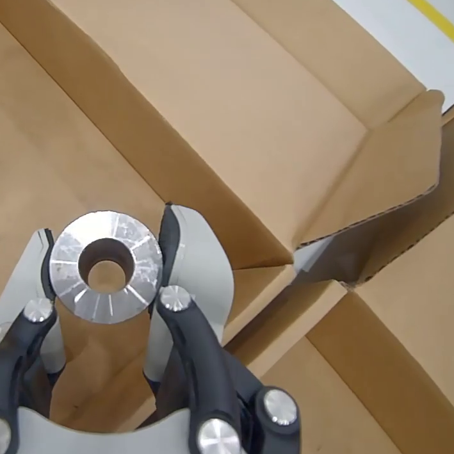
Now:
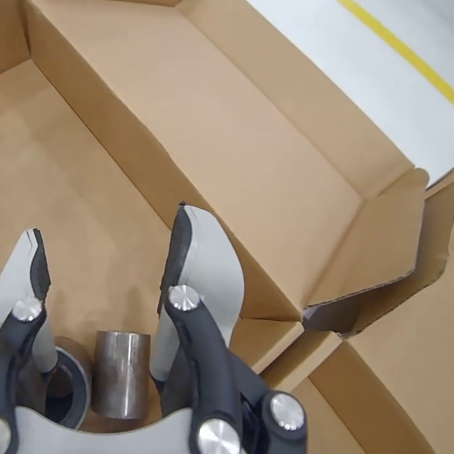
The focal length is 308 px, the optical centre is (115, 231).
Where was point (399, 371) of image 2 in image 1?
[418, 324]
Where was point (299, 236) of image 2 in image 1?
[292, 168]
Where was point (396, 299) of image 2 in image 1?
[415, 231]
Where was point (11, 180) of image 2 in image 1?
out of view
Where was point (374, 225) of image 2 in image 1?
[383, 154]
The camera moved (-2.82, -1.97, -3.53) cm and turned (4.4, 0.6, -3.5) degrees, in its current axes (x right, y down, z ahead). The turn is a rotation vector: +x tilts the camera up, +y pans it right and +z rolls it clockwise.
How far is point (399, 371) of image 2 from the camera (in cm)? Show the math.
Same point in image 1: (418, 324)
Lens distortion: too large to triangulate
Estimated depth ≈ 17.1 cm
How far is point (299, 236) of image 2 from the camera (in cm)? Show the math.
Same point in image 1: (292, 168)
Lens distortion: too large to triangulate
Estimated depth ≈ 20.4 cm
